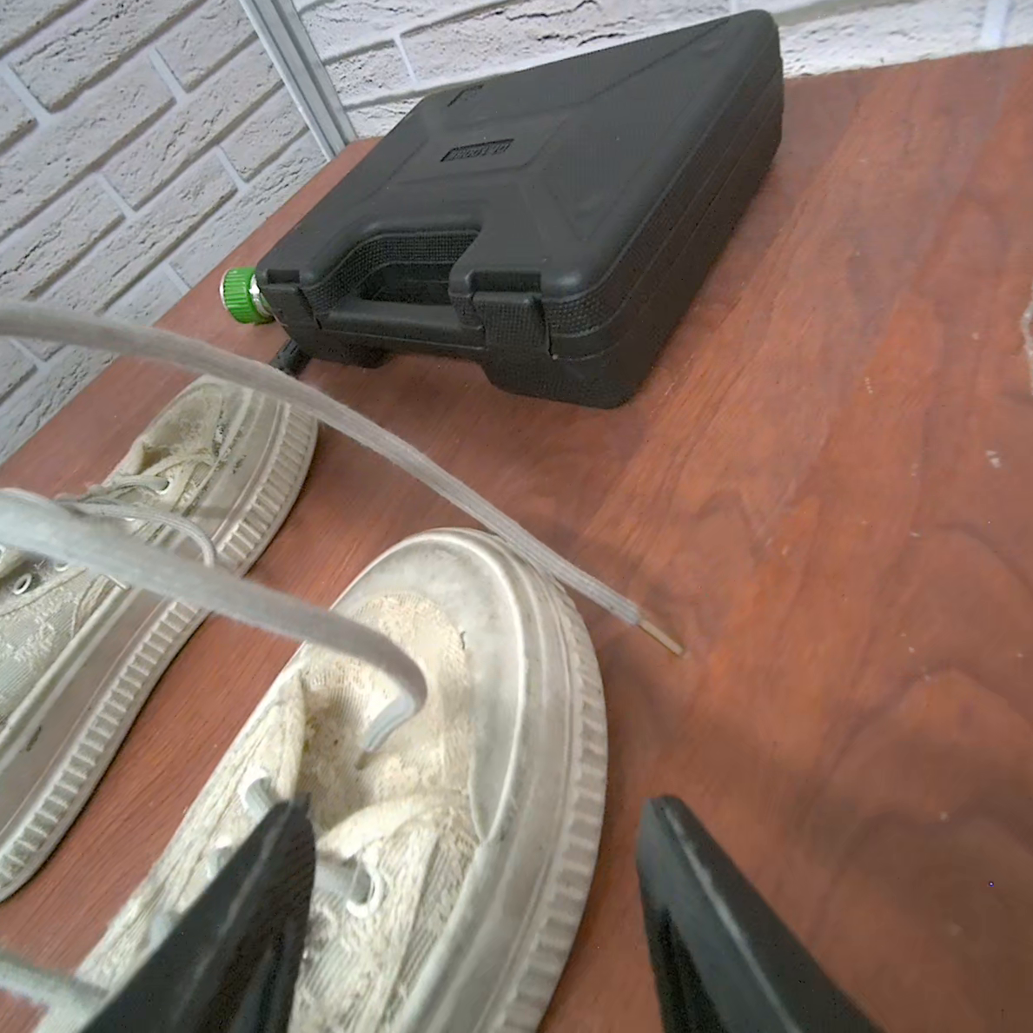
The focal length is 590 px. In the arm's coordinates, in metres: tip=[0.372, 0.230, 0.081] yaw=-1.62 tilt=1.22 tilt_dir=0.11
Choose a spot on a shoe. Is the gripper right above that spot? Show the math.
Shoe: pixel (458, 831)
Where the gripper would land: (560, 889)
Offset right in the picture ~ -0.016 m
Offset up in the picture ~ 0.008 m
Picture right, in the arm's axes = (cos(yaw), sin(yaw)) = (cos(-1.62), sin(-1.62)) = (-0.049, -0.999)
Picture up, in the arm's axes = (-sin(yaw), cos(yaw)) = (0.999, -0.049)
Move = offset right * picture right + offset up * picture up = -0.016 * (-0.049, -0.999) + 0.008 * (0.999, -0.049) = (0.009, 0.016) m
Goal = tip + move = (0.372, 0.230) + (0.009, 0.016) = (0.381, 0.246) m
Length of the move = sqrt(0.009**2 + 0.016**2) = 0.018 m
Lined up (within 0.02 m)? 0.018 < 0.02, so yes
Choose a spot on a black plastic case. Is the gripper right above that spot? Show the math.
Black plastic case: pixel (516, 241)
Where the gripper would land: (560, 889)
Offset right in the picture ~ 0.012 m (measured parallel to the ground, though from here the point appears left of the landing spot)
Offset up in the picture ~ 0.192 m
Picture right, in the arm's axes = (cos(yaw), sin(yaw)) = (cos(-1.62), sin(-1.62)) = (-0.049, -0.999)
Picture up, in the arm's axes = (-sin(yaw), cos(yaw)) = (0.999, -0.049)
Move = offset right * picture right + offset up * picture up = 0.012 * (-0.049, -0.999) + 0.192 * (0.999, -0.049) = (0.191, -0.021) m
Goal = tip + move = (0.372, 0.230) + (0.191, -0.021) = (0.563, 0.209) m
Length of the move = sqrt(0.191**2 + (-0.021)**2) = 0.192 m
Lined up (within 0.02 m)? 0.192 >= 0.02, so no
